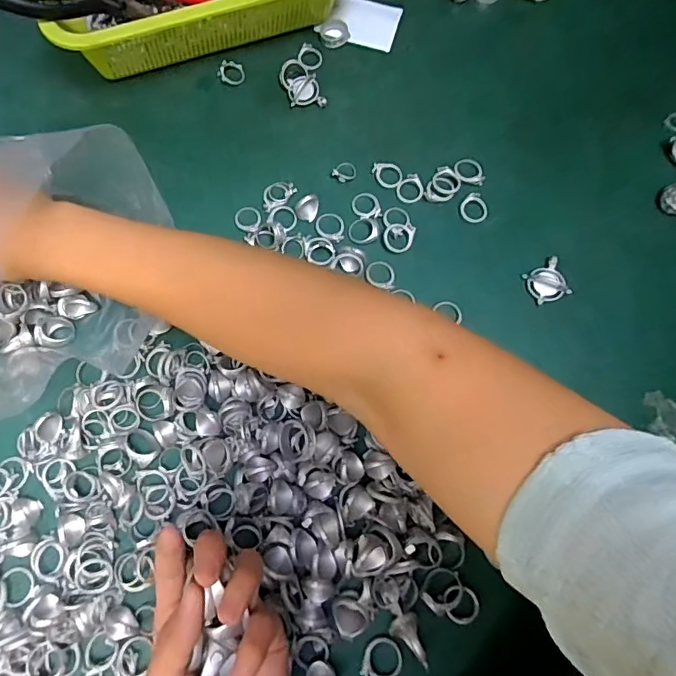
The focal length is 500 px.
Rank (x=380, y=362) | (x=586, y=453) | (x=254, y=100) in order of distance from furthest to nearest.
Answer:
(x=254, y=100), (x=380, y=362), (x=586, y=453)

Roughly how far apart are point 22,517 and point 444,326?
0.992 ft

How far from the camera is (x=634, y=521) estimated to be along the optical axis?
175 millimetres

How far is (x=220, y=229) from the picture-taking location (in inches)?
15.40

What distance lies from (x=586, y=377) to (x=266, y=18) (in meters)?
0.39

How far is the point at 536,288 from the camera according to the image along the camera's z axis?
0.40m

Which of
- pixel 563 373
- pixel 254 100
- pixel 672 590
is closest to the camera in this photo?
pixel 672 590

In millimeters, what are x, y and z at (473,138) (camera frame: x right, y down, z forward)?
(115, -174, 441)

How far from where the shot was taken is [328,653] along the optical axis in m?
0.33

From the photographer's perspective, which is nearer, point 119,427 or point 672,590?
point 672,590

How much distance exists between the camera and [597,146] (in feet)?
1.48

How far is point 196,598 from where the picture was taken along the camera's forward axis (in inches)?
9.81

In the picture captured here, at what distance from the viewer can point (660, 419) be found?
38.3cm

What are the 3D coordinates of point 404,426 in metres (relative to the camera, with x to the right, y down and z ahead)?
(0.028, 0.038, 0.230)

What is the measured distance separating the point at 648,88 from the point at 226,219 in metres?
0.39

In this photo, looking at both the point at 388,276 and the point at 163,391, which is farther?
the point at 388,276

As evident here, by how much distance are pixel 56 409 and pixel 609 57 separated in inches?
22.19

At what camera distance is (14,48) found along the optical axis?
410 mm

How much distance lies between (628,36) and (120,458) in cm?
57.6

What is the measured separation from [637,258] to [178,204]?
371 millimetres

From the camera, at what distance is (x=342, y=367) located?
23.7 cm

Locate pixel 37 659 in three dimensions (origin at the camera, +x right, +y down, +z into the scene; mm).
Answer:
(-186, 198, 306)

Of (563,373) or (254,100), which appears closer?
(563,373)
